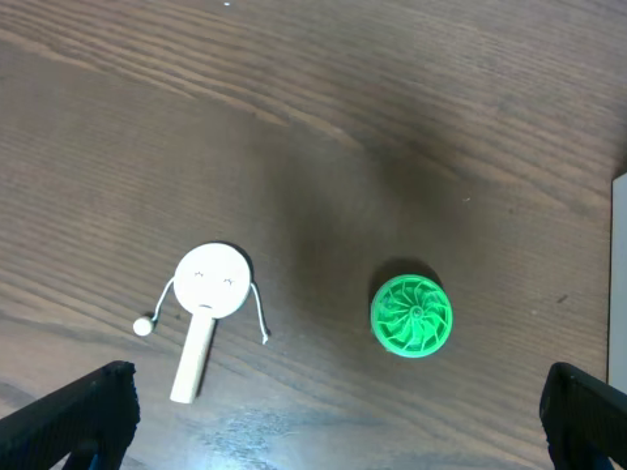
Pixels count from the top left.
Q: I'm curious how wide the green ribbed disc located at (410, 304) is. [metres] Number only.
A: 0.050
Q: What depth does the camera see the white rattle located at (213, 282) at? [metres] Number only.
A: 0.282
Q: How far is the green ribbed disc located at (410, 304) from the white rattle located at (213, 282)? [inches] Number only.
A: 5.1
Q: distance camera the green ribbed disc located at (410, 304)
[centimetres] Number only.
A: 26.6
